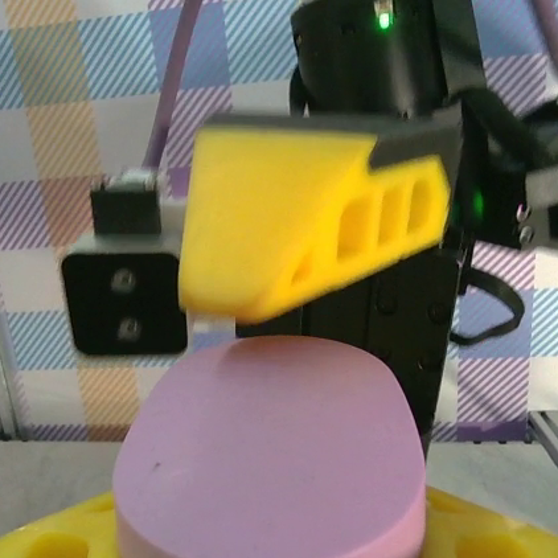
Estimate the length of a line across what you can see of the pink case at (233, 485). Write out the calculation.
True size ≈ 3.8 cm
Opposite edges: (114, 485), (425, 485)
Apparent size = 425 − 114 = 311 px
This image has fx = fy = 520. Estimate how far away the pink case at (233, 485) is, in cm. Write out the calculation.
Depth = focal length × true size / apparent size = 520 × 3.8 / 311 = 6.4 cm
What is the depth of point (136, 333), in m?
0.18
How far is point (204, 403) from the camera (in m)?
0.08
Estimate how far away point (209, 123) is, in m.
0.10
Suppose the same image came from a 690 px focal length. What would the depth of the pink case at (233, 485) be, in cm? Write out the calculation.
Depth = focal length × true size / apparent size = 690 × 3.8 / 311 = 8.4 cm
